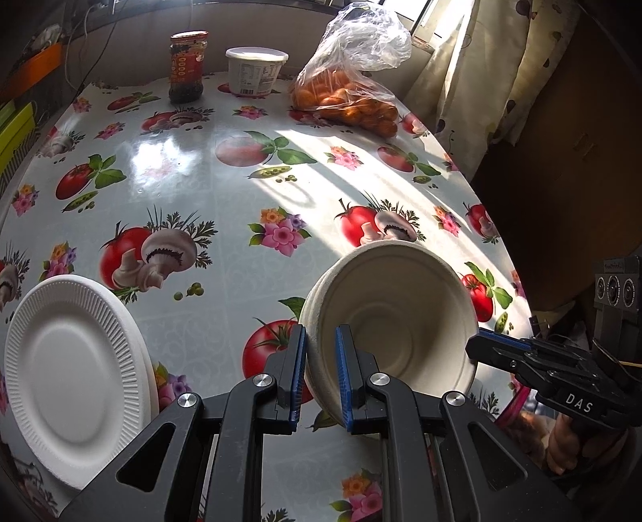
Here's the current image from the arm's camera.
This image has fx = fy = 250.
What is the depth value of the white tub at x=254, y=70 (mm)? 315
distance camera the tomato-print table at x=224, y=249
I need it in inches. 8.2
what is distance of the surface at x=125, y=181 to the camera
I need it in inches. 8.2
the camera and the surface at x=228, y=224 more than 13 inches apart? no
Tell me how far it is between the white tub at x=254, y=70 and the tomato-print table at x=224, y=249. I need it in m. 0.346
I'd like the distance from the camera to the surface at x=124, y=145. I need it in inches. 9.2
